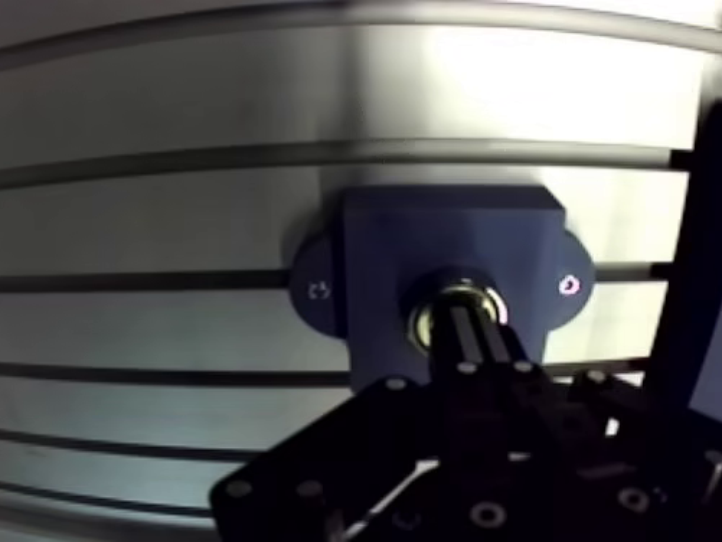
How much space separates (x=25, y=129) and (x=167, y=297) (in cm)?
9.3

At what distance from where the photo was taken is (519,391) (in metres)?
0.125

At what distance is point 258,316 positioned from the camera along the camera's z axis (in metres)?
0.225

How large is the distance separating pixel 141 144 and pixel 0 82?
6.9 centimetres

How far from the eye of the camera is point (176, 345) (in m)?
0.232

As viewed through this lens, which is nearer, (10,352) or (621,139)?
(621,139)

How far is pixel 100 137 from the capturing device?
0.188 m

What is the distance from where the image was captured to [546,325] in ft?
0.643

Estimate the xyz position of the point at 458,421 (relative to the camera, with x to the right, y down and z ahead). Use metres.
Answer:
(0.020, 0.031, 0.109)

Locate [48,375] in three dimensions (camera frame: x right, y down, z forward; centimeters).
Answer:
(-15.9, 5.3, 24.5)

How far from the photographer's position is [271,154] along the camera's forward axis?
0.198 meters

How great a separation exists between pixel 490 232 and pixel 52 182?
17.2 cm

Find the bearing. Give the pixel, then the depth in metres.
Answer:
(417, 325), 0.186 metres

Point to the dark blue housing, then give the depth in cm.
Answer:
[444,245], 18.2 cm

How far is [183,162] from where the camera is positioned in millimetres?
200

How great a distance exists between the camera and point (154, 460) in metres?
0.267

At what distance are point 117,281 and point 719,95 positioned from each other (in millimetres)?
261

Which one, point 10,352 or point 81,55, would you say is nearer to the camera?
point 81,55
